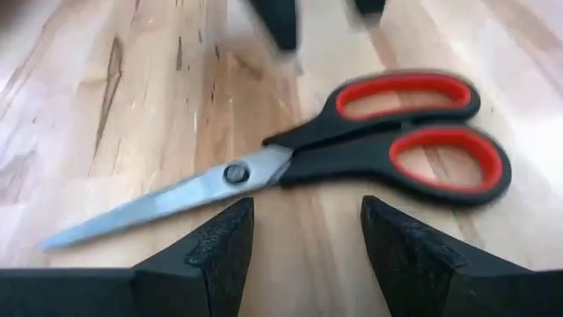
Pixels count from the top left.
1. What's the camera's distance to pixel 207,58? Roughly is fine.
It's 0.17 meters away.
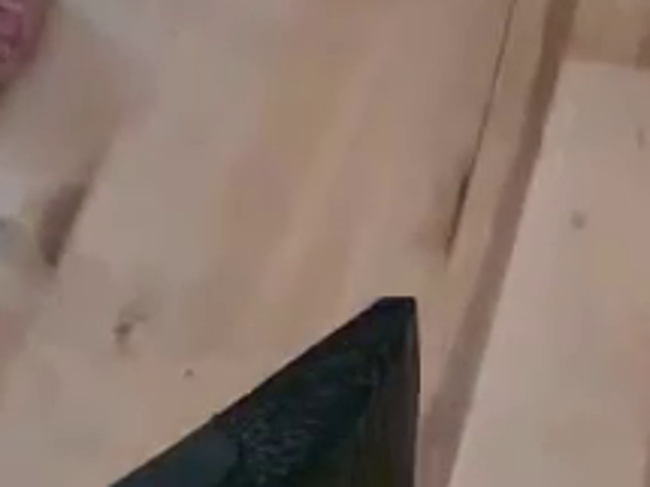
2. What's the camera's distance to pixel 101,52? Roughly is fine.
It's 0.33 meters away.
